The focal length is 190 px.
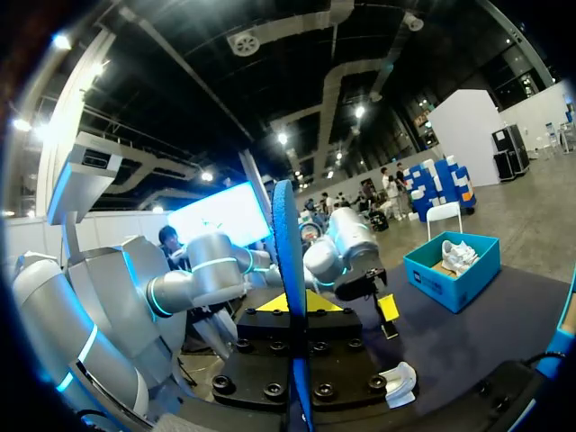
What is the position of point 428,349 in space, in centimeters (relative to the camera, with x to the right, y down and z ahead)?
(37.5, 37.5, 36.1)

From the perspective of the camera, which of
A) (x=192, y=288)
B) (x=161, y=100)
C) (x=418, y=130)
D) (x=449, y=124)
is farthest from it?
(x=418, y=130)

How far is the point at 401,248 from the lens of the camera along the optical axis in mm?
3095

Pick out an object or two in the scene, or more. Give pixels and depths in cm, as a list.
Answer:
- insole [290, 271]: 8.0 cm

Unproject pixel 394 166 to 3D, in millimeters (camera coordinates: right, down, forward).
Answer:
(3534, -2046, 6300)

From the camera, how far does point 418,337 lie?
437mm

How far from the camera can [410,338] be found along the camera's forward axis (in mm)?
449

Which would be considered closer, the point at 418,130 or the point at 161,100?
the point at 161,100

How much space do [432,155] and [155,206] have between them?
31.591ft

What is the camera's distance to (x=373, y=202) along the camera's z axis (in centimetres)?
597.9

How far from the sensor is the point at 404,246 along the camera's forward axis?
316.2 centimetres

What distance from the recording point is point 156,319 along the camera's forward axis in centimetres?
36.9

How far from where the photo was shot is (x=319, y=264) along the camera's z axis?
441 millimetres

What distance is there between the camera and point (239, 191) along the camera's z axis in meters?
1.963

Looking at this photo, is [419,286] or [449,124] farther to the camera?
[449,124]

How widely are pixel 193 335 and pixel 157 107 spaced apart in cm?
447.1

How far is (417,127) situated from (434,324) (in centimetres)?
734.9

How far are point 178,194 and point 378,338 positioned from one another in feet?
21.969
